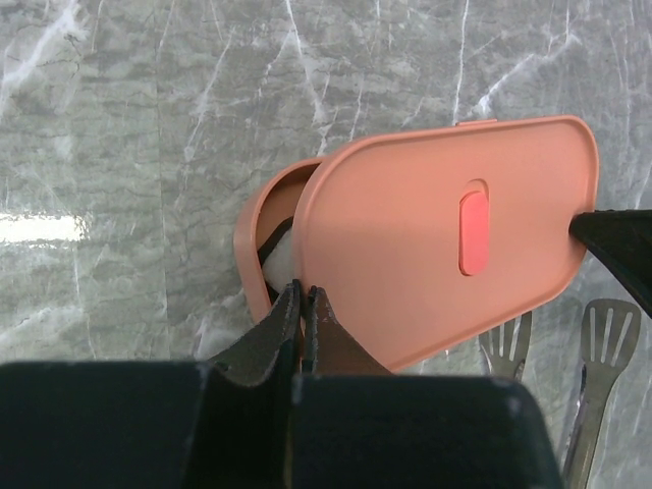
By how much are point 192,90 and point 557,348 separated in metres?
0.333

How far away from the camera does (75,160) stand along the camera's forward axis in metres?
0.178

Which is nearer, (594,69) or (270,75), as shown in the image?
(270,75)

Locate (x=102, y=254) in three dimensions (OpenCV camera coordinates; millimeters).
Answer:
(-102, 3, 181)

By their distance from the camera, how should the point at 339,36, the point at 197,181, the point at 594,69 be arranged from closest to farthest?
1. the point at 197,181
2. the point at 339,36
3. the point at 594,69

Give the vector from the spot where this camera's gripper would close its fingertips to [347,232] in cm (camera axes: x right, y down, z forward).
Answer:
(1.5, -2.3, 0.7)

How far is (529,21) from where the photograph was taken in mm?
326

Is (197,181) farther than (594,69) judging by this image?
No

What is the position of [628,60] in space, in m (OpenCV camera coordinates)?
(0.302, -0.186, 0.393)

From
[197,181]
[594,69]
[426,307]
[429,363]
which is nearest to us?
[426,307]

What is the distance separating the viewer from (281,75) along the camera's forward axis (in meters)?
0.224

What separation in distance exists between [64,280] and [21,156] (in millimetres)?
56

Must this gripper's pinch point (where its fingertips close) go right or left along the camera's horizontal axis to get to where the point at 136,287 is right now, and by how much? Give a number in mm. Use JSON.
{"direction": "left", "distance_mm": 83}

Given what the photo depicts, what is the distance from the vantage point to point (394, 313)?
173mm

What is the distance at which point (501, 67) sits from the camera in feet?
1.011

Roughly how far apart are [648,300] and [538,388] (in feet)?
0.499

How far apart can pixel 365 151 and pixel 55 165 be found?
0.136 meters

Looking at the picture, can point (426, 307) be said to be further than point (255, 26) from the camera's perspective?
No

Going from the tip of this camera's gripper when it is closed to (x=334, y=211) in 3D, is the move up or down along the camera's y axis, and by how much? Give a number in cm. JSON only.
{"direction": "up", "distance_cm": 3.1}

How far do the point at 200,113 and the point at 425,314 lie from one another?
149 millimetres

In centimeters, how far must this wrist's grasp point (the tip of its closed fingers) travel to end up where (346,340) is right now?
5.9

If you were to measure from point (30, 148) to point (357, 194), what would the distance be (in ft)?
0.467

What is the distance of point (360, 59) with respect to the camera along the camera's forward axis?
0.249 m

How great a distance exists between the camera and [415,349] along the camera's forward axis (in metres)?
0.182

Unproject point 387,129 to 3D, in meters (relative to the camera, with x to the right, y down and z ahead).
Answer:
(0.041, -0.075, 0.257)

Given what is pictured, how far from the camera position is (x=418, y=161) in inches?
6.57

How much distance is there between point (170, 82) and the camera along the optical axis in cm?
19.7
